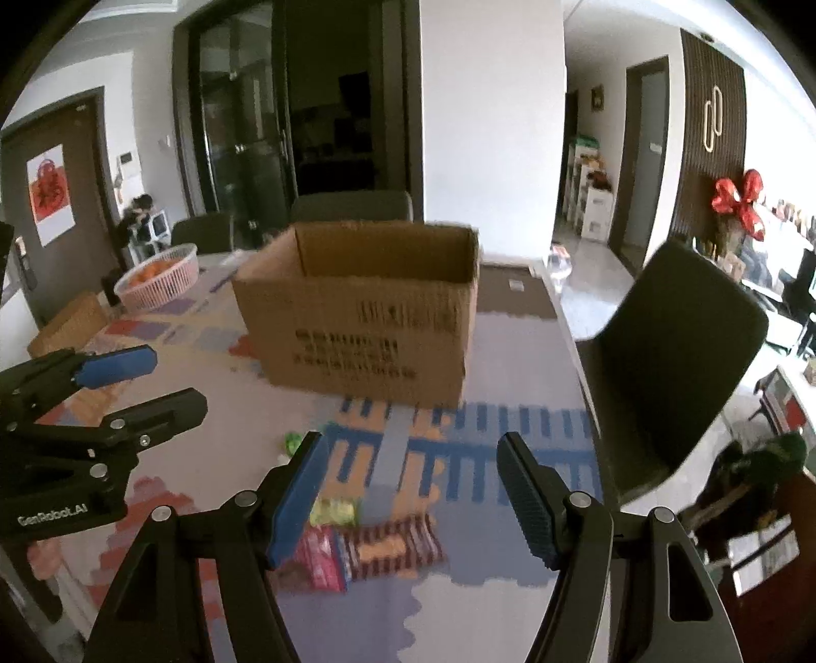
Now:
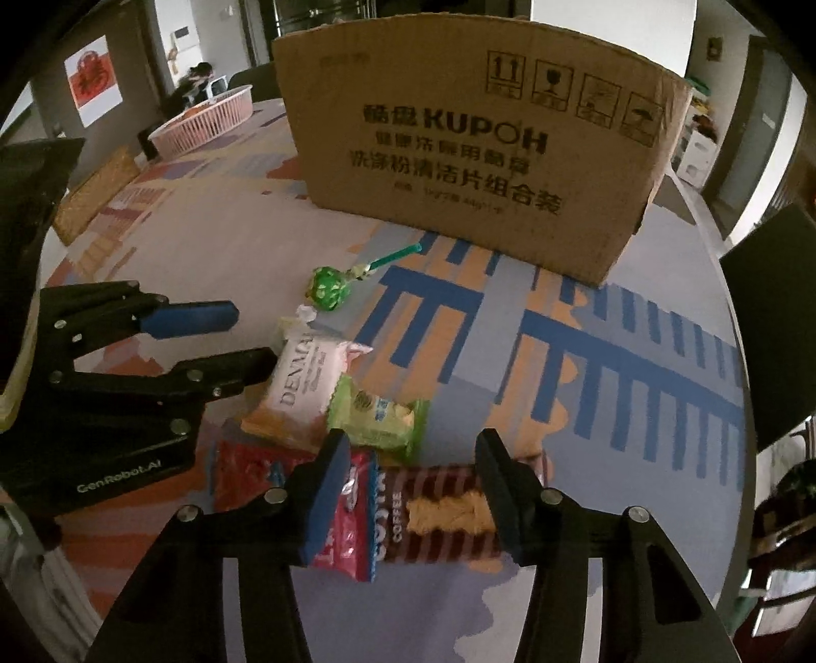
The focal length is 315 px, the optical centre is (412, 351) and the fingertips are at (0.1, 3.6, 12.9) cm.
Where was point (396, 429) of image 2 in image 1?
[345, 513]
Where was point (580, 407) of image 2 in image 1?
[448, 485]
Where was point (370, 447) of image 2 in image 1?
[332, 524]
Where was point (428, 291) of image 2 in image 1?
[351, 436]
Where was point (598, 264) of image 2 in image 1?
[451, 399]
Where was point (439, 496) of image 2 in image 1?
[372, 541]
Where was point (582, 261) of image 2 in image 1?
[440, 399]
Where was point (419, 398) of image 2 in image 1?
[355, 496]
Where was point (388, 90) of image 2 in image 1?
[307, 322]
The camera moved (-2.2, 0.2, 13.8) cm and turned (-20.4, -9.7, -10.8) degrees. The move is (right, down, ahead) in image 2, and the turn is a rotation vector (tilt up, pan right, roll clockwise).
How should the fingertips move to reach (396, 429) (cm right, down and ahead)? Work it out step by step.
Same point in image 1: (345, 513)
Lens distortion: too large to triangulate
Estimated depth ≈ 12.9 cm
Right of the camera = (x − centre x) × depth / focal length = (396 − 412) × 12.9 / 315 = -0.7 cm
Down from the camera = (y − centre y) × depth / focal length = (429 − 351) × 12.9 / 315 = 3.2 cm
From the fingertips = (right, down, depth) − fingertips = (-0.7, 3.2, 12.9) − (0.1, 3.6, 12.9) = (-0.8, -0.4, 0.0) cm
If I closed now, would that point be between the fingertips? yes
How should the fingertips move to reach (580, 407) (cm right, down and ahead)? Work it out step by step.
Same point in image 1: (448, 485)
Lens distortion: too large to triangulate
Estimated depth ≈ 14.4 cm
Right of the camera ≈ 8.6 cm
Down from the camera ≈ 2.9 cm
From the fingertips = (right, down, depth) − fingertips = (8.6, 2.9, 14.4) − (0.1, 3.6, 12.9) = (8.5, -0.7, 1.5) cm
If I closed now, would that point be between the fingertips? no
